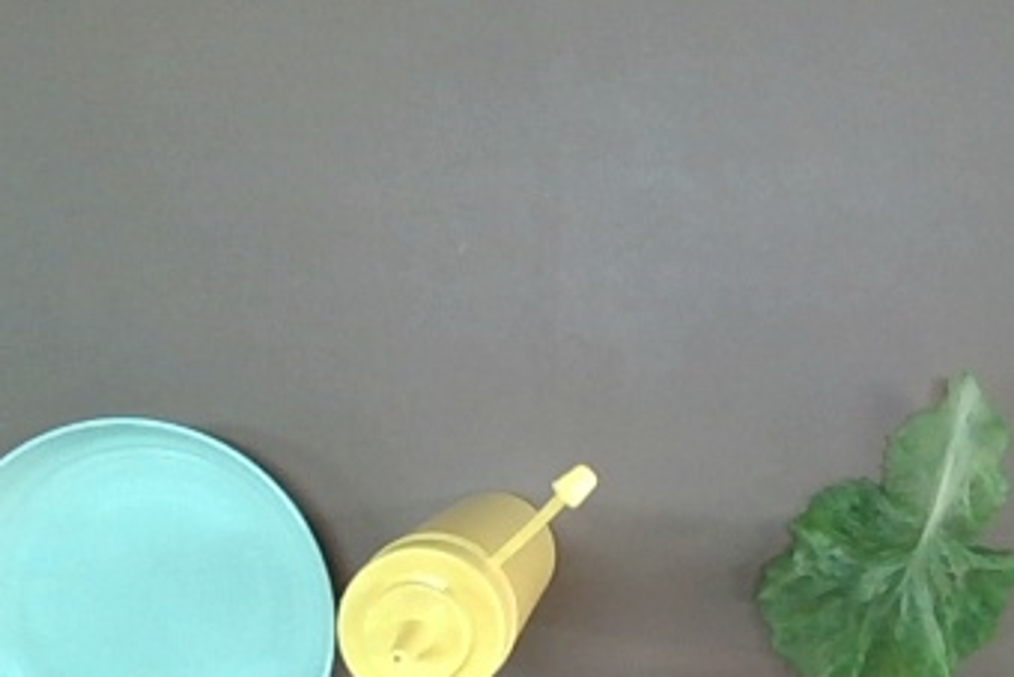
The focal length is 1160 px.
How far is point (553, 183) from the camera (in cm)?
56.3
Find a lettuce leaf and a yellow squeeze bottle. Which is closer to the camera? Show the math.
Lettuce leaf: at (884, 594), depth ≈ 56.9 cm
Yellow squeeze bottle: at (433, 618), depth ≈ 40.8 cm
Depths: 40.8 < 56.9
Closer: yellow squeeze bottle
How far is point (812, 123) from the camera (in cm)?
56.0
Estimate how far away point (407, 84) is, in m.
0.558
